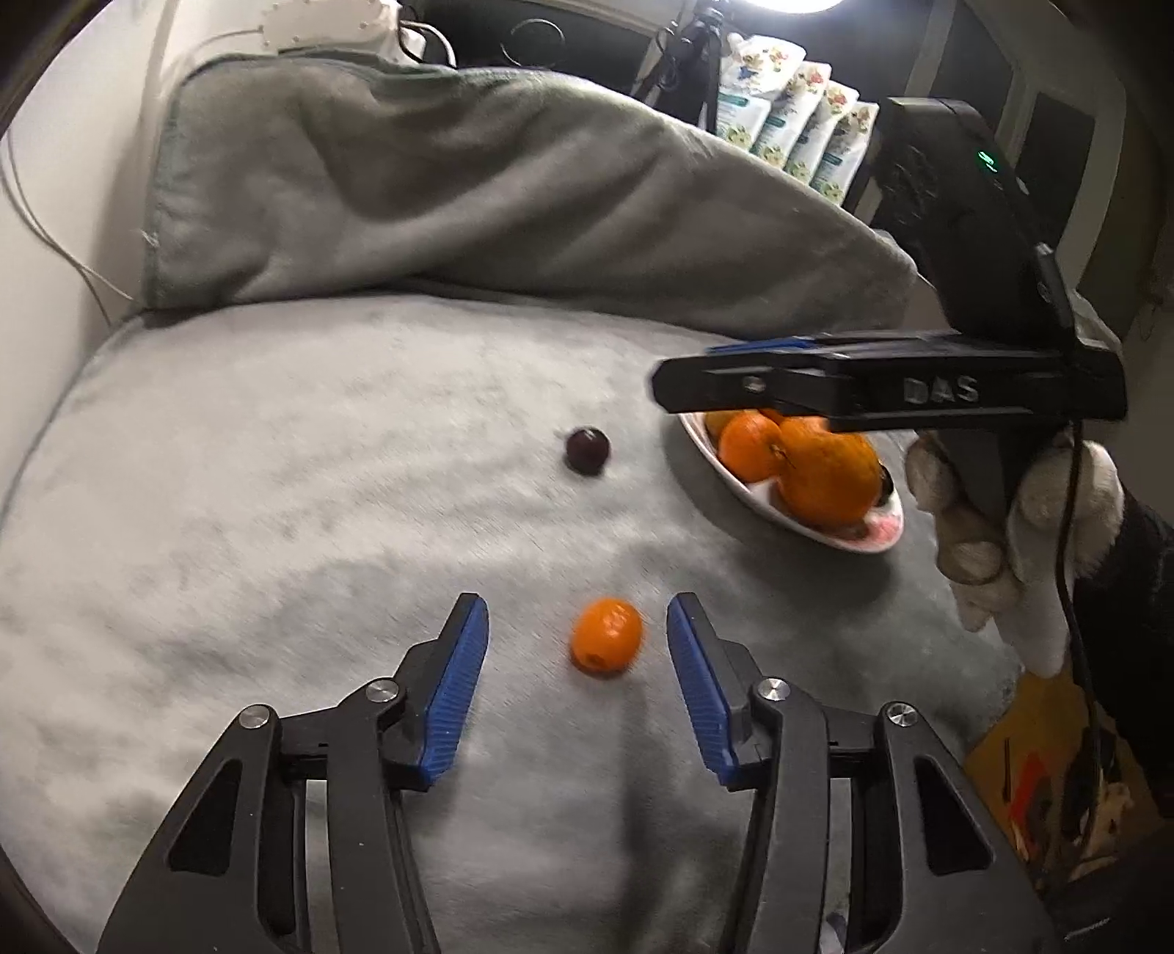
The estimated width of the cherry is 2 cm.
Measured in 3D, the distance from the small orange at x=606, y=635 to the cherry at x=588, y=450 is 10 cm.
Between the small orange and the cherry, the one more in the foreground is the small orange.
